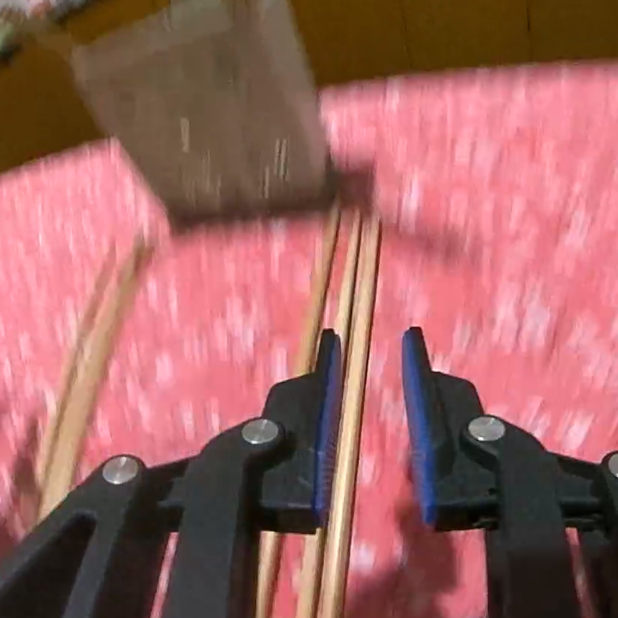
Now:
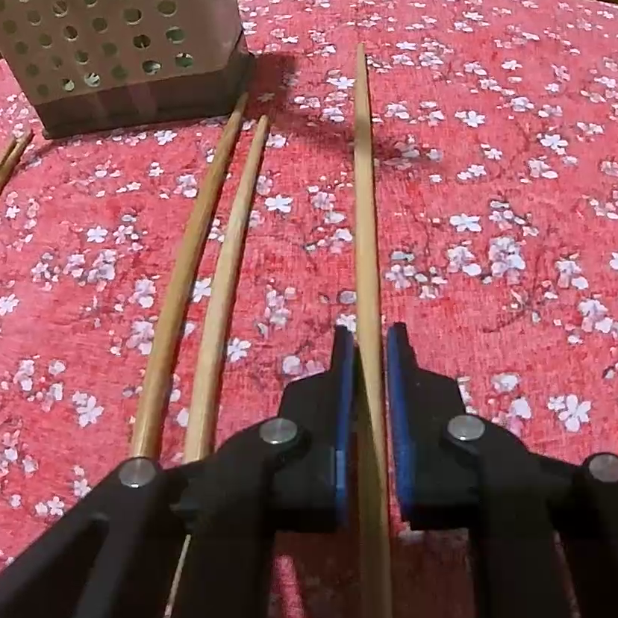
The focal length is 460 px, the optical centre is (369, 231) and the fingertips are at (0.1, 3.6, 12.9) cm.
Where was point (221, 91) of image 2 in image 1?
[317, 190]
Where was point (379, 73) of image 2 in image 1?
[443, 168]
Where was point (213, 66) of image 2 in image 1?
[311, 178]
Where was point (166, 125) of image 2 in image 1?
[275, 219]
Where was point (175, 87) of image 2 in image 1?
[281, 191]
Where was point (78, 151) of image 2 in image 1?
[205, 241]
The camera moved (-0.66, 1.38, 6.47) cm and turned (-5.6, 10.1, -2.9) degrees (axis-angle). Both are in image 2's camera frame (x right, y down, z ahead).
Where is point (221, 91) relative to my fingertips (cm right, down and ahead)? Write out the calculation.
In image 1: (317, 190)
Lens distortion: too large to triangulate
Depth by eye ~ 20.8 cm
Right of the camera ~ -7.2 cm
Down from the camera ~ -6.8 cm
Offset = (right, down, depth) - fingertips = (-7.2, -6.8, 20.8) - (0.1, 3.6, 12.9) = (-7.3, -10.4, 7.9) cm
Is that point where the fingertips would close? no
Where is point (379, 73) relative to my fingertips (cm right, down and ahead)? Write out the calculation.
In image 1: (443, 168)
Lens distortion: too large to triangulate
Depth by eye ~ 22.9 cm
Right of the camera ~ 0.5 cm
Down from the camera ~ -8.2 cm
Offset = (right, down, depth) - fingertips = (0.5, -8.2, 22.9) - (0.1, 3.6, 12.9) = (0.4, -11.8, 10.0) cm
Is that point where the fingertips would close? no
